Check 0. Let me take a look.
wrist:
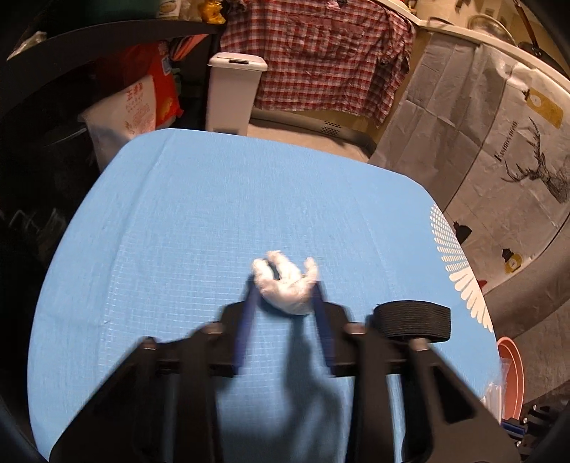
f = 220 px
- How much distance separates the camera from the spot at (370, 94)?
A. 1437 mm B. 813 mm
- B
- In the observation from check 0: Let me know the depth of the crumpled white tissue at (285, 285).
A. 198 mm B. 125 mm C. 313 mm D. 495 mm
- B
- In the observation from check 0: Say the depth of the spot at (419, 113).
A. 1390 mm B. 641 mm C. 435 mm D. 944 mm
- B
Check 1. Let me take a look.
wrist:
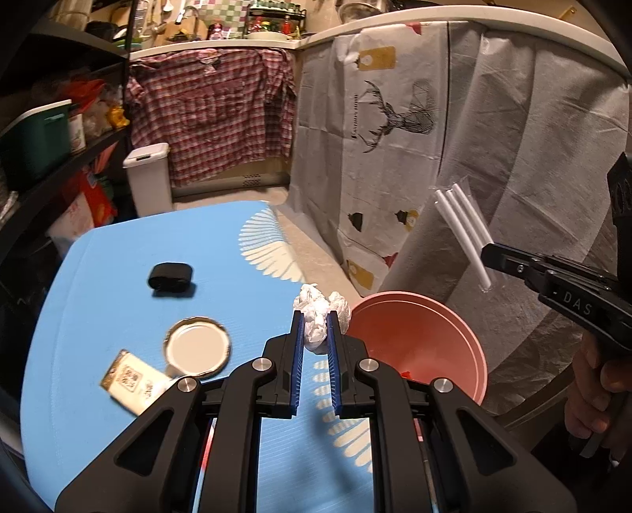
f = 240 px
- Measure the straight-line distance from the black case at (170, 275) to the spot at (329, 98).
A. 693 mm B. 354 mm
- A
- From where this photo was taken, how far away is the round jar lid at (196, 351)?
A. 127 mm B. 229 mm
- B
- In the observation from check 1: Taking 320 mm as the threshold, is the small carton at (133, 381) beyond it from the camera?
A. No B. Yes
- A
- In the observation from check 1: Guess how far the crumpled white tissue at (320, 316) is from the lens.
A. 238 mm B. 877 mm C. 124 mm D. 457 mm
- C
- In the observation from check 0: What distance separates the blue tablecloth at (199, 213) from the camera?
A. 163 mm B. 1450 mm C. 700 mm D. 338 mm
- A
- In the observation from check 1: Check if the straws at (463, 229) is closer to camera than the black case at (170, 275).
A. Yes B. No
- A
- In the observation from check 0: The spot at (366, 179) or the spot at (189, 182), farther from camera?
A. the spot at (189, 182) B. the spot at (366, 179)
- B
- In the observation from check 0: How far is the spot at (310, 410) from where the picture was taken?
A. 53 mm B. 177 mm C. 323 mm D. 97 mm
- D
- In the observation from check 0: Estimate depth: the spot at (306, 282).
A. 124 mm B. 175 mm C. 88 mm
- A
